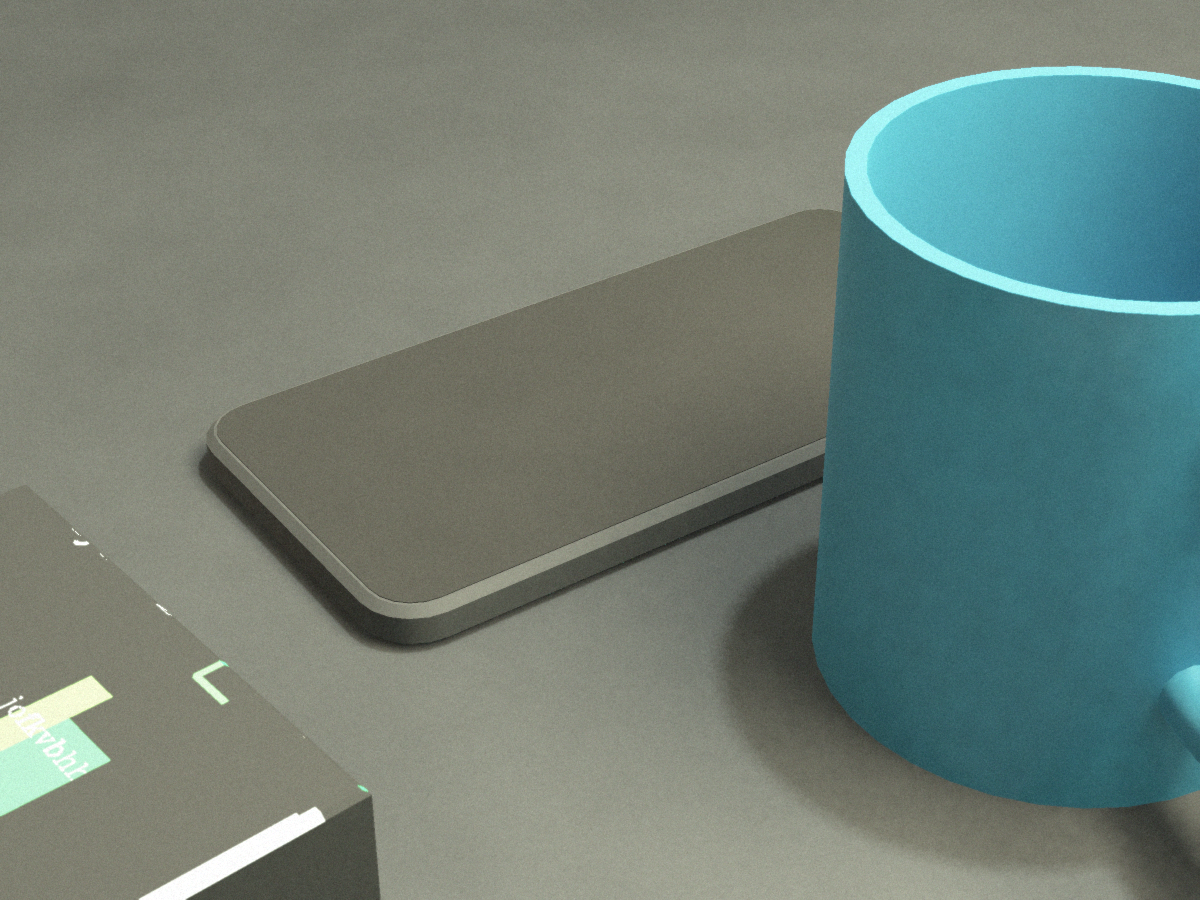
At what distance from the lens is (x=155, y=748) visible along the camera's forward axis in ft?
0.844

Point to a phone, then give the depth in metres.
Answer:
[549,433], 0.370 metres

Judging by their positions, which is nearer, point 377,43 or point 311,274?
point 311,274

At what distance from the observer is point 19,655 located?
272 millimetres

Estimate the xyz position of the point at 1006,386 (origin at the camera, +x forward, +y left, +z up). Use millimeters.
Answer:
(269, -52, 8)

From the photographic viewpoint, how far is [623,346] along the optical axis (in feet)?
1.294

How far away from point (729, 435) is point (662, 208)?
0.336 ft

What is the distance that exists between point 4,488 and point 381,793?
0.106 meters

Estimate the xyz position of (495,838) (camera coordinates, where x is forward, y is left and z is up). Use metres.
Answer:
(0.299, 0.015, -0.055)

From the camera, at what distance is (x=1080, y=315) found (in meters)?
0.260

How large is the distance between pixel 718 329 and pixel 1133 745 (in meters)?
0.132

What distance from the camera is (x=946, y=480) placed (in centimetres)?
28.3

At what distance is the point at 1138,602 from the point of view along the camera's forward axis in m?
0.283

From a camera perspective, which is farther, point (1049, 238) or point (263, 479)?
point (263, 479)

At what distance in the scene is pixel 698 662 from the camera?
0.331 meters

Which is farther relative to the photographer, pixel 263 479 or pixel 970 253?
pixel 263 479

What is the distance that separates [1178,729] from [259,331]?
0.203m

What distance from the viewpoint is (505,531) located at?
34.6cm
